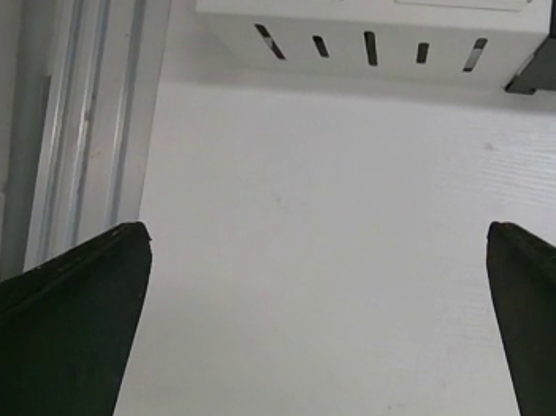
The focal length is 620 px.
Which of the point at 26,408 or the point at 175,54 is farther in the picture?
the point at 175,54

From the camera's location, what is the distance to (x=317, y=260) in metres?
0.444

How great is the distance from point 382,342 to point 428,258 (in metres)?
0.067

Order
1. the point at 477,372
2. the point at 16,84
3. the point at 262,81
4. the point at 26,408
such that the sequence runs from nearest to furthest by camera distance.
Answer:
the point at 26,408
the point at 477,372
the point at 262,81
the point at 16,84

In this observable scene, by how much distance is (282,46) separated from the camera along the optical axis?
381 millimetres

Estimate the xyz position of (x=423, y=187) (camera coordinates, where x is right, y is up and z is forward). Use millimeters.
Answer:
(103, 15, 431)

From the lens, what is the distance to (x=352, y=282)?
438mm

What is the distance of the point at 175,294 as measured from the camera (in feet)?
1.518

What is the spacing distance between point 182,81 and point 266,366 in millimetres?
217

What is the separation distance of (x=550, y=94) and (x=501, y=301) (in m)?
0.333

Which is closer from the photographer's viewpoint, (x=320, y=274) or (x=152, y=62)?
(x=320, y=274)

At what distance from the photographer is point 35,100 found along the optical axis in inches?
21.93

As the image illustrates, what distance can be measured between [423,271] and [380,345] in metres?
0.060

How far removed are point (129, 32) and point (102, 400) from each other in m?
0.416

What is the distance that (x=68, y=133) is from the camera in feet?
1.682

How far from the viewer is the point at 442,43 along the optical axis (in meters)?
0.338

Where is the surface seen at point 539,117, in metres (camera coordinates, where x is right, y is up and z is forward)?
(0.184, 0.063, 0.418)

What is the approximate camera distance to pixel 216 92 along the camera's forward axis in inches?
18.23

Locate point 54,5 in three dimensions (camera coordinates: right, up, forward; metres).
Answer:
(-0.200, 0.182, 0.564)

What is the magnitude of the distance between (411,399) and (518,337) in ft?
1.075

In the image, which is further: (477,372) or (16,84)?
(16,84)

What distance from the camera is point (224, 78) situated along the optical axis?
46.2 cm

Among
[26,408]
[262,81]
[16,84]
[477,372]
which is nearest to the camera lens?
[26,408]
